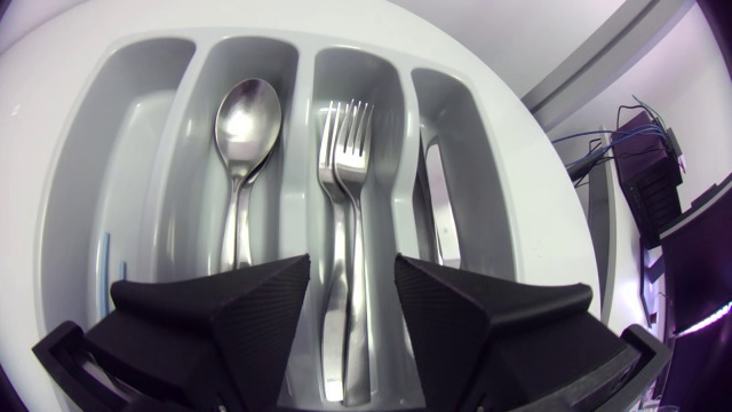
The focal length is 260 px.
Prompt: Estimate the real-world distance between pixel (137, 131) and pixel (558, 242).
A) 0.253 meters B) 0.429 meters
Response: B

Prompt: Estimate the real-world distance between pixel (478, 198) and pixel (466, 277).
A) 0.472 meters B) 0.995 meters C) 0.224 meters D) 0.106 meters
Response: D

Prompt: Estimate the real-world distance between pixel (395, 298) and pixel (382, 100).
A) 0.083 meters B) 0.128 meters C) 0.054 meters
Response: B

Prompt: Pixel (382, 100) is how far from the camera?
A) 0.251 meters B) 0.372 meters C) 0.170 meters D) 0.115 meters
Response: C

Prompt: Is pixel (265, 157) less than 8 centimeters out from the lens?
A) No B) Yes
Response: A

